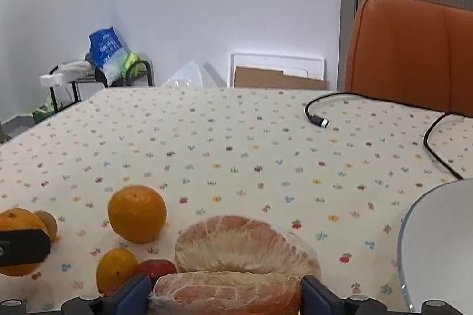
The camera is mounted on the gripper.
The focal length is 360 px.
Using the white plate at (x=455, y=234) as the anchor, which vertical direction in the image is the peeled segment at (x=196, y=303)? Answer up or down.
Down.
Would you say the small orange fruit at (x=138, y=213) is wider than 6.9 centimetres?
No.
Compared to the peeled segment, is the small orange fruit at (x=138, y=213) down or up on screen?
Up.
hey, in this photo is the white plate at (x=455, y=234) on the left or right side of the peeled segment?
Right.
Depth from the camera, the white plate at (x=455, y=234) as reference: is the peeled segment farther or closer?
Closer.
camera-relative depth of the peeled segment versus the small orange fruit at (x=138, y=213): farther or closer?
Closer.
